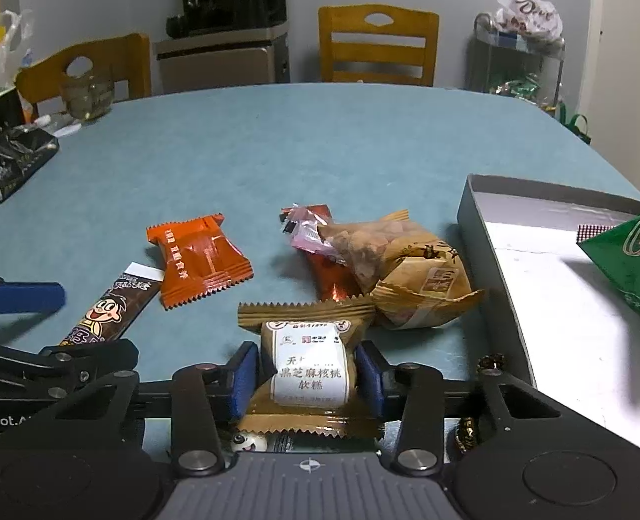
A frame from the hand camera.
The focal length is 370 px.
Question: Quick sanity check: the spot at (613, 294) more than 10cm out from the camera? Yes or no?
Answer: yes

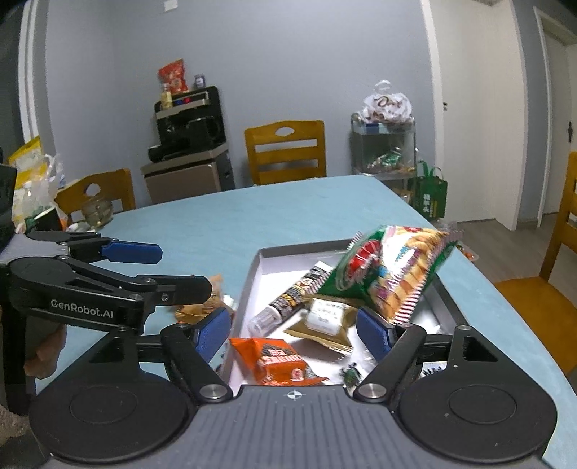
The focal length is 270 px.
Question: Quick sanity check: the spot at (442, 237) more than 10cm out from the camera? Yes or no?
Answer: yes

